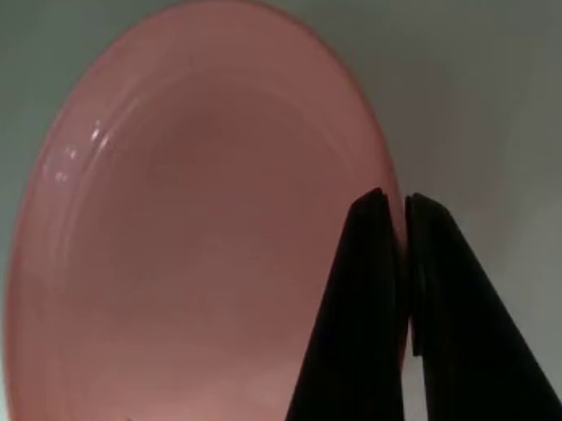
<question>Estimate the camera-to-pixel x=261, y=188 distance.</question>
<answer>161 millimeters</answer>
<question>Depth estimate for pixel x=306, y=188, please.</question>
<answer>151 millimeters</answer>
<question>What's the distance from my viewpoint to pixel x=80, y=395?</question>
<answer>185 millimeters</answer>
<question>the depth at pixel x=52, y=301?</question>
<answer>193 millimeters</answer>
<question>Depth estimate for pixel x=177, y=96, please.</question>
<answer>170 millimeters</answer>
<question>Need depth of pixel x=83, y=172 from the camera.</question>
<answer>191 millimeters</answer>
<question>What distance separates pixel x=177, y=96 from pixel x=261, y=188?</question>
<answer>39 millimeters</answer>
